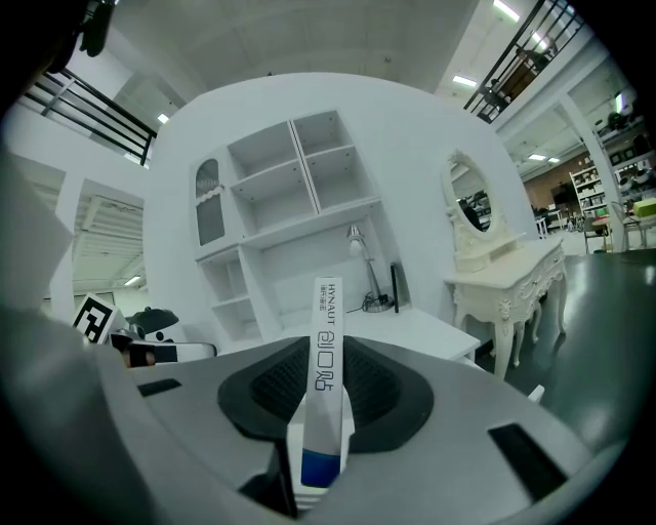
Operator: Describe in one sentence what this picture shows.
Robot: A wide-angle view from a gripper holding a slim white box with a blue end, facing a white desk with shelves and an ornate dressing table in a large indoor space.
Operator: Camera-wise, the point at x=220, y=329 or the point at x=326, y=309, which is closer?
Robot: The point at x=326, y=309.
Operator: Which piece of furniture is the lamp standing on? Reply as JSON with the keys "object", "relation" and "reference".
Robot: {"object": "lamp", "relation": "on", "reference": "white desk"}
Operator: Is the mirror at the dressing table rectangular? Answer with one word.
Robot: No
